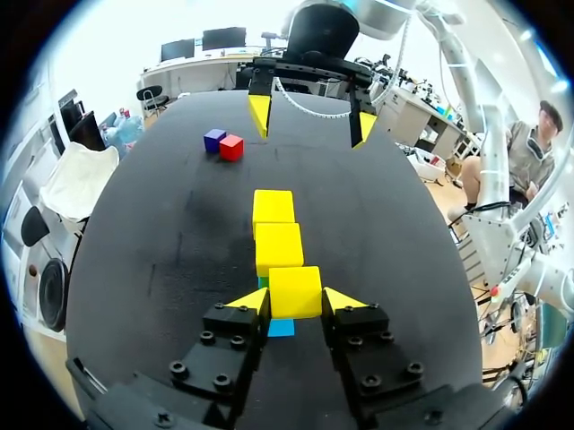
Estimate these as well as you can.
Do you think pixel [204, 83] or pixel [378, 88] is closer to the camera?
pixel [378, 88]

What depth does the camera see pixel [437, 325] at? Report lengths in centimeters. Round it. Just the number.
18

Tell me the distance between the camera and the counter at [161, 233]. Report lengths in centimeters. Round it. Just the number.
20

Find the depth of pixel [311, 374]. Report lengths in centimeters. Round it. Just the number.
14

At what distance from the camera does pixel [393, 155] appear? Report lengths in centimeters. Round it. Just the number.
41

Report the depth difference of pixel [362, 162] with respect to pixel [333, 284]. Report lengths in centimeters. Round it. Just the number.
15

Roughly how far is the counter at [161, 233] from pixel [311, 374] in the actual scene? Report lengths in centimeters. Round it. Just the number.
24

